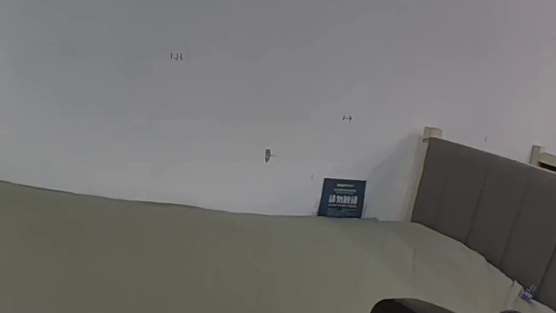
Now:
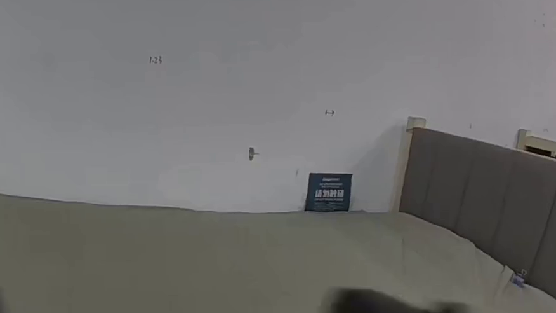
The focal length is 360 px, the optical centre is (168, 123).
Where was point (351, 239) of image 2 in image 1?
[363, 246]
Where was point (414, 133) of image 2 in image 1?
[430, 143]
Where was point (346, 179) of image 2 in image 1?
[360, 185]
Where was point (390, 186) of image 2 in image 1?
[403, 195]
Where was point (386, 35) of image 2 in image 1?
[406, 43]
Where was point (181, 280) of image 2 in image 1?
[193, 279]
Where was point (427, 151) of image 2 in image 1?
[442, 162]
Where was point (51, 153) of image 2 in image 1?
[66, 144]
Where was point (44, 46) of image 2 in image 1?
[64, 37]
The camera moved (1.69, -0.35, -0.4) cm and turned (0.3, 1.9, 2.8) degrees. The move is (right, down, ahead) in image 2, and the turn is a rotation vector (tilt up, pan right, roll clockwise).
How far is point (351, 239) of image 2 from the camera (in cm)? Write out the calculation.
In image 1: (363, 246)
Lens distortion: too large to triangulate
Estimated depth ≈ 88.4 cm
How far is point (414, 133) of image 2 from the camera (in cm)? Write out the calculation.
In image 1: (430, 143)
Lens distortion: too large to triangulate
Estimated depth ≈ 109.2 cm
